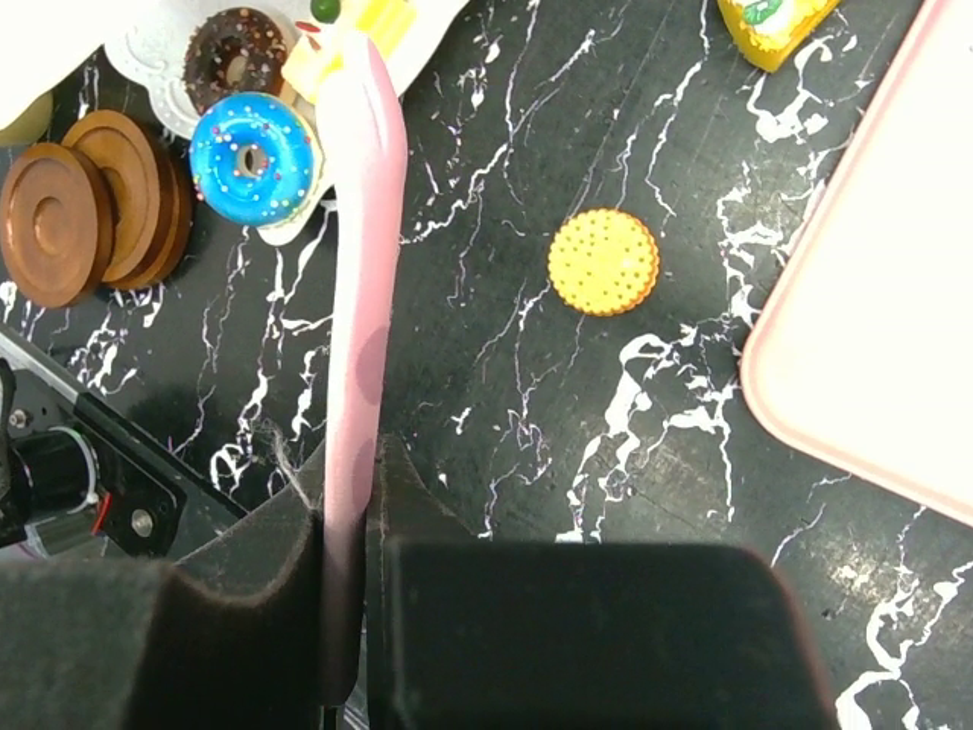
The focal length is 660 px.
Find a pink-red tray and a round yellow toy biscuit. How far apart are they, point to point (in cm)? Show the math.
Pink-red tray: pixel (891, 349), depth ≈ 25.7 cm
Round yellow toy biscuit: pixel (604, 257), depth ≈ 29.8 cm
Offset across the image ≈ 11.0 cm
Depth offset = 29.8 - 25.7 = 4.1 cm
Straight-line distance = √(offset across the image² + depth offset²) = √(11.0² + 4.1²) = 11.7 cm
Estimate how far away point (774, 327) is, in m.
0.274
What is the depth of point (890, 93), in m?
0.244
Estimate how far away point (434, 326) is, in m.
0.353
